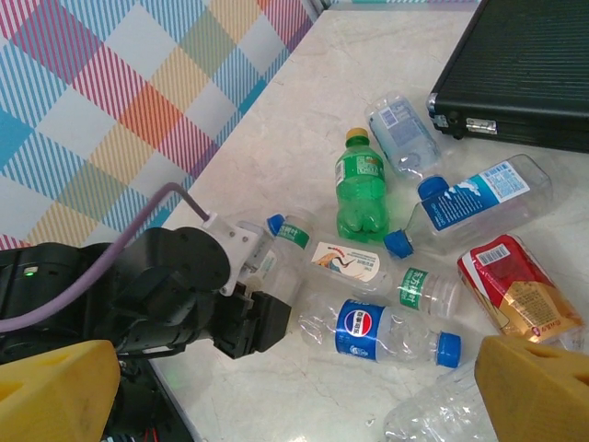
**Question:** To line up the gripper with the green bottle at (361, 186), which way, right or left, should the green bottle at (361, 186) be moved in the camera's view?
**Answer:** left

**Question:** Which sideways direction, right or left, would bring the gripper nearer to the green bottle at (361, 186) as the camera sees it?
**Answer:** right

